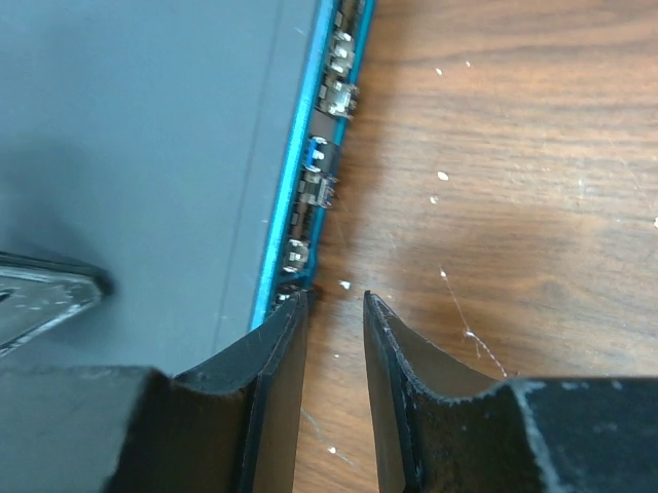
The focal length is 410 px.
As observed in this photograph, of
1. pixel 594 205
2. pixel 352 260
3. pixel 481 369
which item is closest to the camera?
pixel 594 205

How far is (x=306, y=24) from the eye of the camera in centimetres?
14.7

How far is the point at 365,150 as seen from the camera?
0.607 feet

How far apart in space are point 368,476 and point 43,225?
0.215 metres

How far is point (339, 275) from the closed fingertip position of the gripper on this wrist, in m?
0.047

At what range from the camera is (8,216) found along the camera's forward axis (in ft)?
0.740

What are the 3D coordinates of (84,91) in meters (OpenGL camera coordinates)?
(-0.123, 0.079, -0.195)

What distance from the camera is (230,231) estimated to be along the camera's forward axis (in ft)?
0.549

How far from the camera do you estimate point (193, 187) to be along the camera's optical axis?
6.83 inches

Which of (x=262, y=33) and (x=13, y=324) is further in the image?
(x=13, y=324)

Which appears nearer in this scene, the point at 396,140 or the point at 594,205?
the point at 594,205

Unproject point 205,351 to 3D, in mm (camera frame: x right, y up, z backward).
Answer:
(-59, -44, -179)

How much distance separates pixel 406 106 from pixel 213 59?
0.273ft

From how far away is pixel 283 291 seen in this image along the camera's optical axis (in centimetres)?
17.6

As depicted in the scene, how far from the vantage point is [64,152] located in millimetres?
204

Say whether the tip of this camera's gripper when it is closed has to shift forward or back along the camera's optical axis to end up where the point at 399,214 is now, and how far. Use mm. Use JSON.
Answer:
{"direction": "forward", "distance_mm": 32}

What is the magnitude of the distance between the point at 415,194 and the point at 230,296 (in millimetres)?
91

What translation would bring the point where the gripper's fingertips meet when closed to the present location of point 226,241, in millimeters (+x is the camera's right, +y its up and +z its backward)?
(-45, 22, -19)

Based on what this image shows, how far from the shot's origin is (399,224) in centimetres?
18.2

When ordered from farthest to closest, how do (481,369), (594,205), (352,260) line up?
1. (352,260)
2. (481,369)
3. (594,205)

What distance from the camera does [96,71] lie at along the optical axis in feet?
0.628

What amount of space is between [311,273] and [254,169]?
0.059 m

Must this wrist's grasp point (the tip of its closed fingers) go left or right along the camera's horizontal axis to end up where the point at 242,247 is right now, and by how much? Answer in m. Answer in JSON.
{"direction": "left", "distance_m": 0.038}

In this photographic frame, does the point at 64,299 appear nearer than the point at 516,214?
No

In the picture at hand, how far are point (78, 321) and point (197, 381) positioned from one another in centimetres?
18.1

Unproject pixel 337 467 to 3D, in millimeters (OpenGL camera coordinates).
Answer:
(0, -110, -205)

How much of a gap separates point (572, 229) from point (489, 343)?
56 millimetres
